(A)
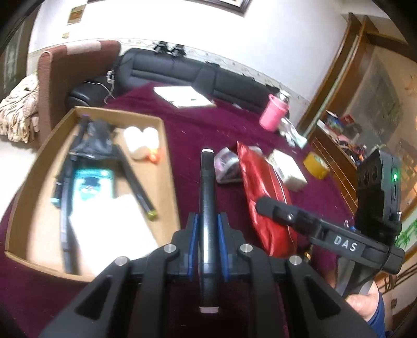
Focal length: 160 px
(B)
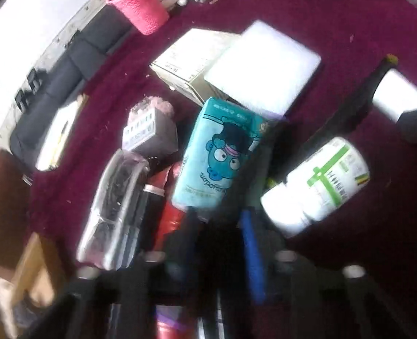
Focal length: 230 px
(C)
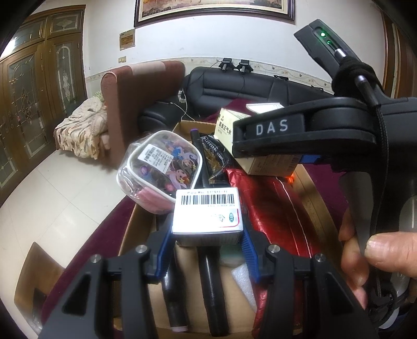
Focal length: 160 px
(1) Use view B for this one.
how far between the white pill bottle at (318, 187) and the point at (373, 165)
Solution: 2 inches
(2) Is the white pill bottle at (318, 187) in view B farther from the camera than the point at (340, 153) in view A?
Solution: no
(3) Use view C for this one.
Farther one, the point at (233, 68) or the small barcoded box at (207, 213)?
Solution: the point at (233, 68)
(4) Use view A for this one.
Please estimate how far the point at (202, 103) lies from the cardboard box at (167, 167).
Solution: 17 inches
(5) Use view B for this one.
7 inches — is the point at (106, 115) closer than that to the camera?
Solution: no
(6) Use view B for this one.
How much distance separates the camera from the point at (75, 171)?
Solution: 13 inches
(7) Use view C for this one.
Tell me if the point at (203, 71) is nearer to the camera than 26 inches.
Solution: no
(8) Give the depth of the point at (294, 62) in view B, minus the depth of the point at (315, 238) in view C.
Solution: 2 inches
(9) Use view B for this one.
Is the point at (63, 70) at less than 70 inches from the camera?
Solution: yes
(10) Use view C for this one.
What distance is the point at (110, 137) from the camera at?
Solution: 45 inches
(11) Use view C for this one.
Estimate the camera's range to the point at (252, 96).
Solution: 50 inches
